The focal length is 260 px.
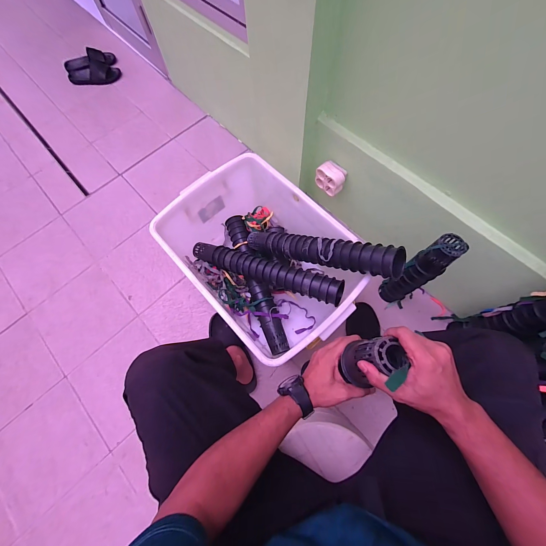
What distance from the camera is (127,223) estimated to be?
105.9cm

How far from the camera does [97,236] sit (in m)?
1.050

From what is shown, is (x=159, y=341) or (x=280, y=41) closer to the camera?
(x=280, y=41)

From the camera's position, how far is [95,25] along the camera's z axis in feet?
5.113

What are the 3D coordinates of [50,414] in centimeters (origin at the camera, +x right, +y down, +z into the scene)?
(-68.0, 43.2, 80.1)

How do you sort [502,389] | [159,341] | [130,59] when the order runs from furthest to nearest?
[130,59]
[159,341]
[502,389]

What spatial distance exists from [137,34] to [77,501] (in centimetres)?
210.4

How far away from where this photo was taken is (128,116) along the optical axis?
1322mm

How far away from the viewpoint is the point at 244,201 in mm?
941

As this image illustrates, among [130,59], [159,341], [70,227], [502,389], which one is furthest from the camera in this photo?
[130,59]

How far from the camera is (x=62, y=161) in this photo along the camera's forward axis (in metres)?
1.220

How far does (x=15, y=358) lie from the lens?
2.808 feet

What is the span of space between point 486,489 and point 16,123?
209.9cm

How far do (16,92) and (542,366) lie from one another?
2428 mm

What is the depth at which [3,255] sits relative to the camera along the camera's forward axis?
1.042m

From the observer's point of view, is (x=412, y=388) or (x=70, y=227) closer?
(x=412, y=388)

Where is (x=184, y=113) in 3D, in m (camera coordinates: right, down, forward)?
(-0.433, -0.780, 1.283)

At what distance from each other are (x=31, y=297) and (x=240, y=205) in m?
0.827

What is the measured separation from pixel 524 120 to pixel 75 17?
2.374m

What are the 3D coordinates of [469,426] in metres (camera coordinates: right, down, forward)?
(0.243, 0.190, 0.324)

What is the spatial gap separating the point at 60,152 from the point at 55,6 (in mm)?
1216

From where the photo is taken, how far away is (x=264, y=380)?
34.00 inches

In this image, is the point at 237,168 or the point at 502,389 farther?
the point at 237,168
